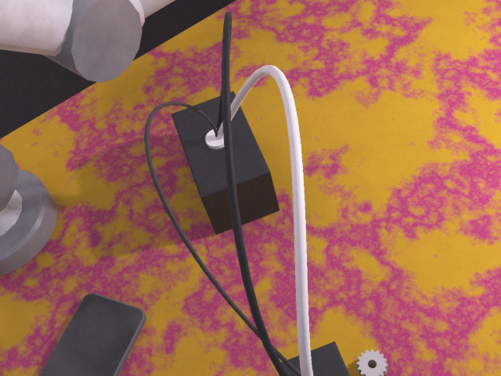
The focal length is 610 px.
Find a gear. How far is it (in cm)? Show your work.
Location: (374, 360)
Edge pixels: (357, 362), (386, 362)
Size in the image = 386 - 357 = 29 px
True size ~ 2.6 cm
Distance = focal length * true size / size in the image = 610 * 2.6 / 29 = 54.7 cm
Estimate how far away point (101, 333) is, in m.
0.636
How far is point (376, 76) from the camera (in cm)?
78.7
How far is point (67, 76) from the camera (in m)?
2.319
